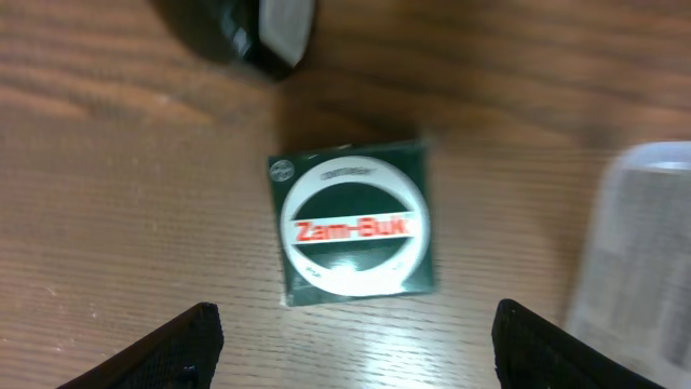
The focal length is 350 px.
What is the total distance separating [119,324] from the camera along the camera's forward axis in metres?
0.184

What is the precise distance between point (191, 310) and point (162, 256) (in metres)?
0.106

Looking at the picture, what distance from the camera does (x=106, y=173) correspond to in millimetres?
171

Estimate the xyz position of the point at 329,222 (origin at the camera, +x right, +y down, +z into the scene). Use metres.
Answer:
(-0.007, 0.011, 0.141)

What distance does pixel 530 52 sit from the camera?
151 mm

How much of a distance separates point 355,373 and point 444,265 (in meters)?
0.073

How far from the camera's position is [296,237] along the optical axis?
14.2 cm

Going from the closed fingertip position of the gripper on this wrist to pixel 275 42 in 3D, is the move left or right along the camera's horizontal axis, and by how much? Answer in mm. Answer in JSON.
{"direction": "left", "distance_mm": 21}

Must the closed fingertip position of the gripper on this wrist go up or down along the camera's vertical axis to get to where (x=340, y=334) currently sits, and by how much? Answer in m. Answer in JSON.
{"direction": "down", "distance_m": 0.037}

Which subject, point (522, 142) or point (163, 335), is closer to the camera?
point (163, 335)

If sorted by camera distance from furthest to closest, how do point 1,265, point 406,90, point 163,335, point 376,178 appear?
point 1,265
point 406,90
point 376,178
point 163,335

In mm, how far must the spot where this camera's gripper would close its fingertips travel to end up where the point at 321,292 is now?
51

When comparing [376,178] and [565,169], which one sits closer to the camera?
[376,178]

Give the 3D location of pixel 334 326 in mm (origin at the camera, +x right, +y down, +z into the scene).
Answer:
(-7, 66, 177)

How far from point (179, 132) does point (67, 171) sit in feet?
0.204

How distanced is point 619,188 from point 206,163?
191 millimetres

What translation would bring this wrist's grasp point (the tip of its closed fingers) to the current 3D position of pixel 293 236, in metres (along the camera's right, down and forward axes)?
(-0.021, -0.017, 0.047)

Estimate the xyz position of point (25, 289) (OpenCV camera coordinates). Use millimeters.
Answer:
(-170, 49, 183)

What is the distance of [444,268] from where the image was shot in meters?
0.169

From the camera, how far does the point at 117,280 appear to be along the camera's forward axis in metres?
0.180

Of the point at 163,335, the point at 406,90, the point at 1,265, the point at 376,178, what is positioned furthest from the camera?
the point at 1,265

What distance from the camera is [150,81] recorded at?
0.163m

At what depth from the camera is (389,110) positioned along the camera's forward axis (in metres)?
0.158

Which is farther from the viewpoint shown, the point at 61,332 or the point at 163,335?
the point at 61,332

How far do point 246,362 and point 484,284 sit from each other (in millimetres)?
128

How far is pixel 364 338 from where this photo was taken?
17.7cm

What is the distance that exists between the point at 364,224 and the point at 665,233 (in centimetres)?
14.1
